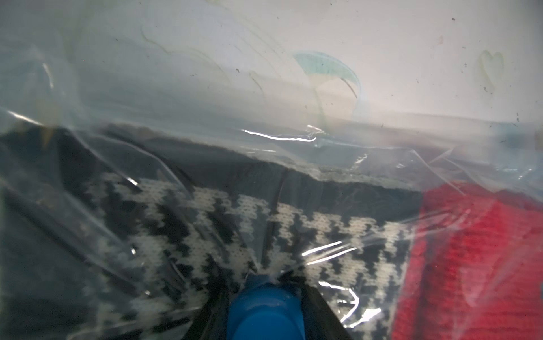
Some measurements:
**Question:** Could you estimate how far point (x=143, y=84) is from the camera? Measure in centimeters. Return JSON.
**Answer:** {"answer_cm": 10.4}

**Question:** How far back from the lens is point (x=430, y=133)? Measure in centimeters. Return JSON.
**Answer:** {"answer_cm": 15.9}

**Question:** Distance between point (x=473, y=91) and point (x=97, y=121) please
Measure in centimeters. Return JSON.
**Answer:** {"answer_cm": 29.2}

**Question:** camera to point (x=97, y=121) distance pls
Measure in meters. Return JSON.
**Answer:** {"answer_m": 0.098}

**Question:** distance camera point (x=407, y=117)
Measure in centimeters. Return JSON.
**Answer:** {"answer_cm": 15.3}

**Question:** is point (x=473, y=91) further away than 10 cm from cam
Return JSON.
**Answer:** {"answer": true}

